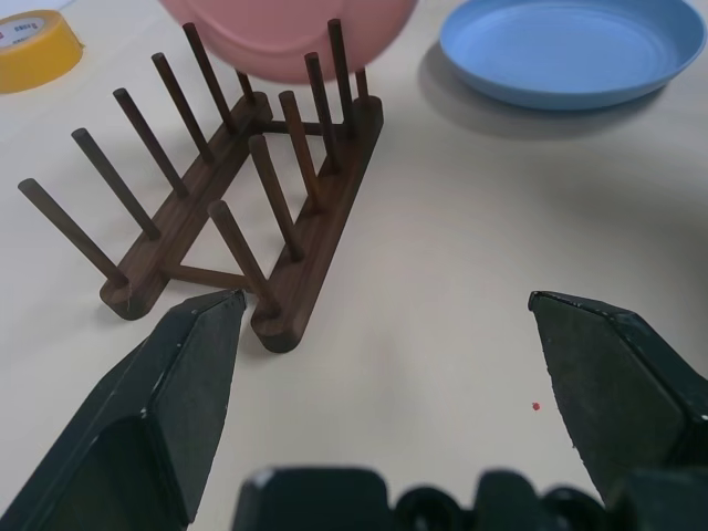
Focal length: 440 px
point (298, 211) depth (cm):
28.8
sensor-to-point (326, 350) distance (cm):
22.5
point (329, 447) z-depth (cm):
19.4
point (365, 318) z-depth (cm):
23.4
point (184, 169) distance from lens (cm):
33.5
